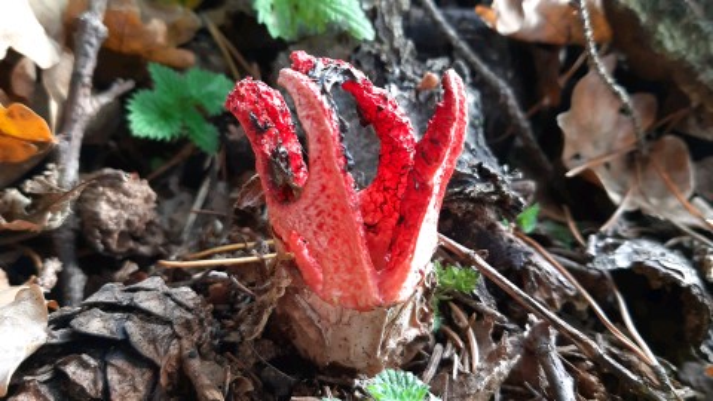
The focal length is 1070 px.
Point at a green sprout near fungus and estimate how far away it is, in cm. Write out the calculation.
Pixel: (180, 106)
Edge pixels: (129, 115), (225, 98)
Span in pixels = √((225 − 129)² + (115 − 98)²) = 97 px
Physical span ≈ 2.8 cm
Distance = focal length × physical span / span in pixels = 1070 × 2.8 / 97 = 30.9 cm
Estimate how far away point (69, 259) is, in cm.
28.0
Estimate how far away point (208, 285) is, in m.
0.277
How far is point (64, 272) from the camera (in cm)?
27.8
